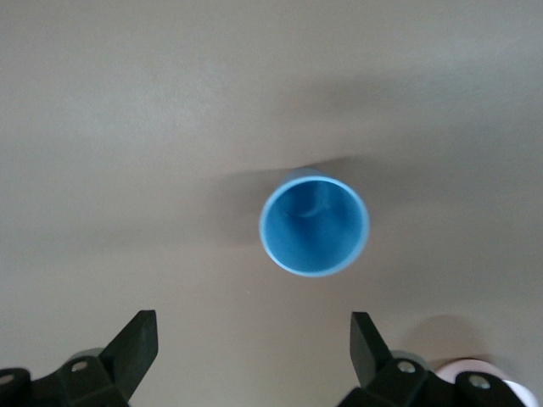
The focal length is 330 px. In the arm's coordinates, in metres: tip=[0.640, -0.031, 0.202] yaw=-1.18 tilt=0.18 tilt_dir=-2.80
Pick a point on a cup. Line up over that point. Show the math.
Cup: pixel (314, 218)
Where the gripper would land: (265, 217)
Offset right in the picture ≈ 0.051 m
Offset up in the picture ≈ 0.000 m
Picture right, in the arm's axes = (cos(yaw), sin(yaw)) = (cos(-1.18), sin(-1.18)) = (0.381, -0.925)
Picture up, in the arm's axes = (-sin(yaw), cos(yaw)) = (0.925, 0.381)
Move = offset right × picture right + offset up × picture up = 0.051 × (0.381, -0.925) + 0.000 × (0.925, 0.381) = (0.019, -0.047) m
Target = tip + move = (0.640, -0.031) + (0.019, -0.047) = (0.659, -0.078) m
Length of the move = √(0.019² + (-0.047)²) = 0.051 m
Lined up before the move (within 0.02 m)? 0.051 ≥ 0.02, so no
